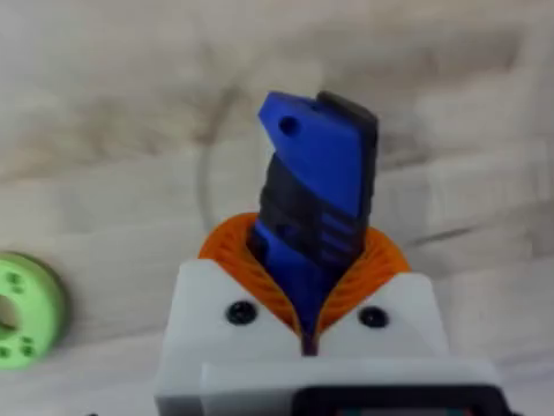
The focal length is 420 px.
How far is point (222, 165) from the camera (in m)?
0.321
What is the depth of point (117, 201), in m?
0.324
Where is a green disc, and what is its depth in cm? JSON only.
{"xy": [0, 301], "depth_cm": 33.3}
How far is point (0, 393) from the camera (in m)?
0.349
